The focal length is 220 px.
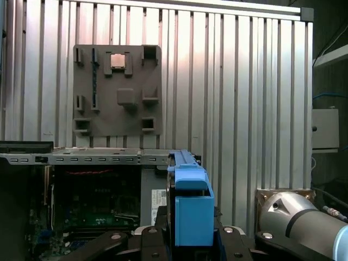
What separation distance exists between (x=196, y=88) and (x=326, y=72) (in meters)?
1.441

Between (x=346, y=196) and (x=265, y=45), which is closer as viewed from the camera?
(x=265, y=45)

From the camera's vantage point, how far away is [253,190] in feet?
1.849

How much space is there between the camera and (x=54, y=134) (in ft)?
1.663

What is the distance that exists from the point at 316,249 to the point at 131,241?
43.4cm

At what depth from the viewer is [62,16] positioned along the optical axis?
0.514 metres

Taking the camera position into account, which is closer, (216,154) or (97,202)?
(97,202)

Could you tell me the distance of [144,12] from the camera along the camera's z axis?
541mm

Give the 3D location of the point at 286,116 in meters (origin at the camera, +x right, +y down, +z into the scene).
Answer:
(0.307, -0.044, 0.578)

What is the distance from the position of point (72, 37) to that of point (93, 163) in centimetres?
34.5

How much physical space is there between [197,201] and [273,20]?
629mm

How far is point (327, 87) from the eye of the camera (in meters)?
1.510

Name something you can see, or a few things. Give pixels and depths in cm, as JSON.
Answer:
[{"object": "tray", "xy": [109, 123], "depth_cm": 51.6}, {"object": "case", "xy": [33, 159], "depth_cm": 33.8}]

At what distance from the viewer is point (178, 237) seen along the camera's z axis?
11.3 centimetres

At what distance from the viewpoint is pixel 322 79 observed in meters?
1.504

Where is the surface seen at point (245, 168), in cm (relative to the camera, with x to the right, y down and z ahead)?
(19.0, 9.2, 56.1)

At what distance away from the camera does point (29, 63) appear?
1.649ft
